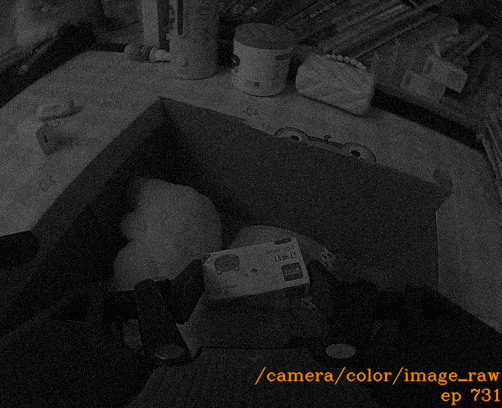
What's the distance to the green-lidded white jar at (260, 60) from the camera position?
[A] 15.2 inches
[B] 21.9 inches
[A] 15.2 inches

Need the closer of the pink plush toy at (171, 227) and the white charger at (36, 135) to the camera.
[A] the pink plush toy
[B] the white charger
[A] the pink plush toy

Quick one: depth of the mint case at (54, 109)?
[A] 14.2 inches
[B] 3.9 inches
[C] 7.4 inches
[A] 14.2 inches

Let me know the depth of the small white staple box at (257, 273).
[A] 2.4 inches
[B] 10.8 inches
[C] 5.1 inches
[C] 5.1 inches

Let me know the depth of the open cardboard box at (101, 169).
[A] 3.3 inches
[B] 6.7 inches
[B] 6.7 inches

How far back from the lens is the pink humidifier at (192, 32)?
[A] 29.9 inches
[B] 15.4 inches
[B] 15.4 inches

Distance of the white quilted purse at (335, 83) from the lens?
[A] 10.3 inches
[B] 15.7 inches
[B] 15.7 inches

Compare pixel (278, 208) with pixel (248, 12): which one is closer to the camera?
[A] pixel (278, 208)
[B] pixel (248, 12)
[A] pixel (278, 208)

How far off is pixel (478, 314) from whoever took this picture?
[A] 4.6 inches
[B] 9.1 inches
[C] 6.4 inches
[B] 9.1 inches

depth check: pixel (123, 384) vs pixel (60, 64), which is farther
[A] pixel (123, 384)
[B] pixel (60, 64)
[B] pixel (60, 64)

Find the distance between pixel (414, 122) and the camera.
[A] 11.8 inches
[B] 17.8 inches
[B] 17.8 inches

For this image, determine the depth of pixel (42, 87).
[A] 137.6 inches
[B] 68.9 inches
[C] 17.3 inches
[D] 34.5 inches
[C] 17.3 inches

